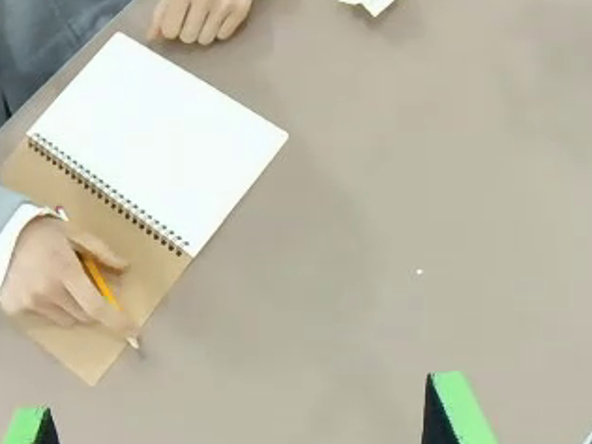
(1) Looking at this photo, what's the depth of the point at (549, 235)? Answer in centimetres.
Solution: 58.2
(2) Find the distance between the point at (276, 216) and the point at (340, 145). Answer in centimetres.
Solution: 8.8
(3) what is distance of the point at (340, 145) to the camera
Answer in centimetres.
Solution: 60.7
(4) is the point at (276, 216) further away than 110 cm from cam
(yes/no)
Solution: No
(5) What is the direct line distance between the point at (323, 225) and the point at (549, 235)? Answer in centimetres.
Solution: 20.5
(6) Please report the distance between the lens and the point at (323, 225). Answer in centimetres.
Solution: 58.5
